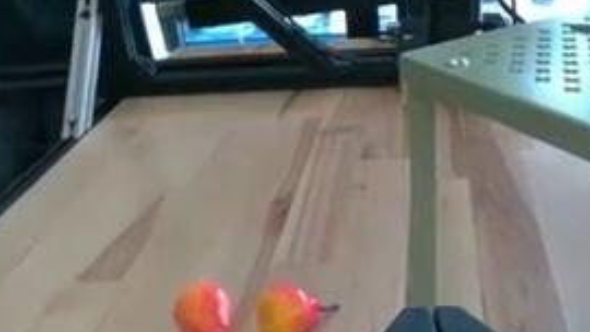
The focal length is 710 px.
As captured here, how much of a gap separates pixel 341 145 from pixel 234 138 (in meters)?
0.105

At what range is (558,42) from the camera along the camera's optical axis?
316mm

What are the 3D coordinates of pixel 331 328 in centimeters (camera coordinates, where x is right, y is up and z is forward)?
(2.1, -9.1, 39.2)

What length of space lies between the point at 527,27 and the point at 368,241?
0.187 meters

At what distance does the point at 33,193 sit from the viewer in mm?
604

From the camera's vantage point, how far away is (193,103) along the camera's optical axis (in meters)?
0.762

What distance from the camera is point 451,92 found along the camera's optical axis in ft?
0.961

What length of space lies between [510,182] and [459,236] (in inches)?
3.38

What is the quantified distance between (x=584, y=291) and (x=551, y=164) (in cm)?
16.9

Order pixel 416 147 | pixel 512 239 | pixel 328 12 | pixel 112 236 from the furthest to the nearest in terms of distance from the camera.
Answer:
pixel 328 12
pixel 112 236
pixel 512 239
pixel 416 147

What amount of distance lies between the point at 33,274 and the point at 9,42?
1.715 feet

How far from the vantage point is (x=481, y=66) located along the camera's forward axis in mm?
294

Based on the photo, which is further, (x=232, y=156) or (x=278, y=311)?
(x=232, y=156)

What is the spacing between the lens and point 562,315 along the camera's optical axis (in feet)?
1.225

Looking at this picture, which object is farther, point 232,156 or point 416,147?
point 232,156

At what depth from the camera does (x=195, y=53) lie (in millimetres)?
872

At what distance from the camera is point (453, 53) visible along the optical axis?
315 mm

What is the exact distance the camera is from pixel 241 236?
499 millimetres

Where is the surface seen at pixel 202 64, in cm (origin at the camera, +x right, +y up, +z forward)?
(-10.2, 11.4, 83.1)

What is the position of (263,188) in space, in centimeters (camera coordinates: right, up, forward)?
(-2.3, -1.8, 56.4)

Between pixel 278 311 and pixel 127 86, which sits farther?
pixel 127 86

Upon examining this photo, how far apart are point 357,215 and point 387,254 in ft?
0.188

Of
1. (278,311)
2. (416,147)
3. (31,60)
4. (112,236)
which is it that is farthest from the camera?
(31,60)
